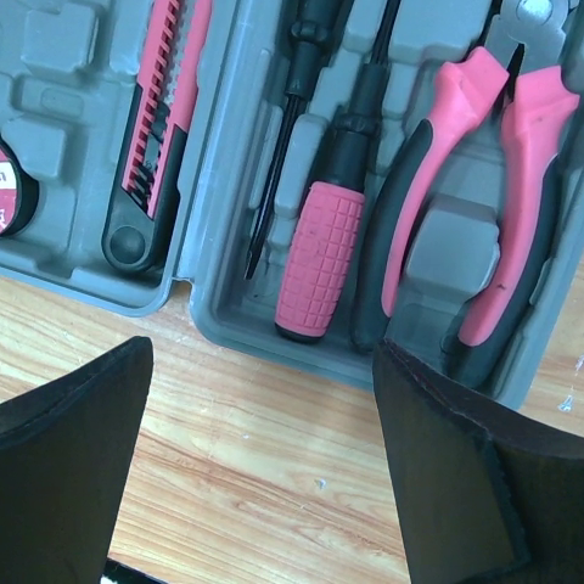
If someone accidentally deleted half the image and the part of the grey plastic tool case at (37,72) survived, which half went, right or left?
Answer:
Right.
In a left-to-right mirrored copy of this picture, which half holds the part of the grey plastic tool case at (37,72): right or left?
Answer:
Right.
